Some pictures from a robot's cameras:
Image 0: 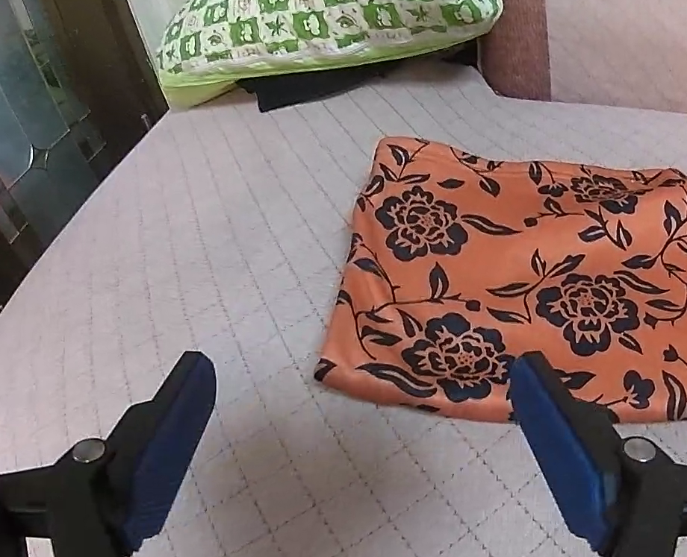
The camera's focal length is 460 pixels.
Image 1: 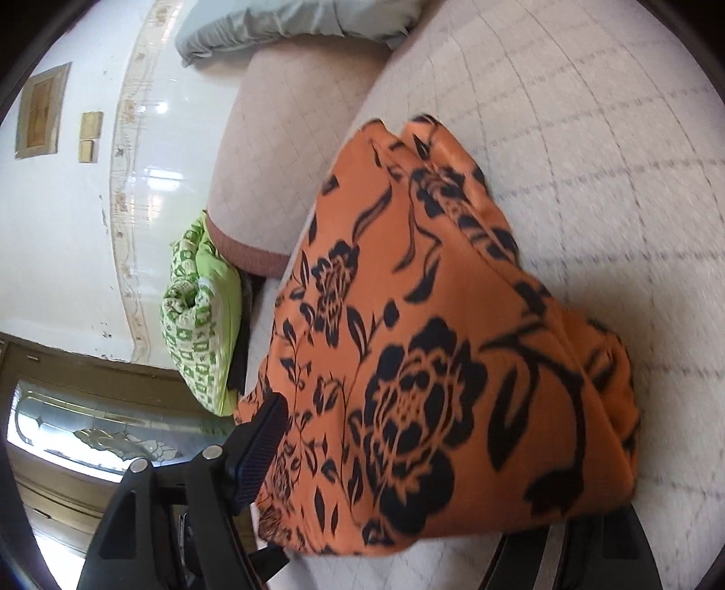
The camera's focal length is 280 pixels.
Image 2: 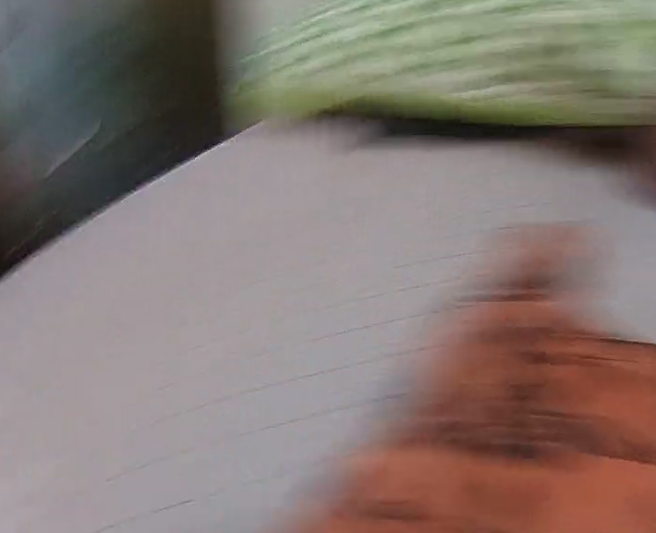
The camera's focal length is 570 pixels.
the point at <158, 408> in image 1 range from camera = 37.3 in
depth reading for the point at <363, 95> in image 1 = 12.4 in
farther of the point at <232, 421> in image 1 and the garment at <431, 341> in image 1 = the point at <232, 421> in image 1
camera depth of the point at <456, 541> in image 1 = 3.7 in
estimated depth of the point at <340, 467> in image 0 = 10.9 in
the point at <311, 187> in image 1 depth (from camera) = 16.6 in
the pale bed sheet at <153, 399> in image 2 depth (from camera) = 13.5 in
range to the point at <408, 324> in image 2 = 15.0 in
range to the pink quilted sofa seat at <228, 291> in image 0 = 16.0 in
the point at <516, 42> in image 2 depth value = 20.5 in
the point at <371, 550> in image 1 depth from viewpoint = 3.7 in
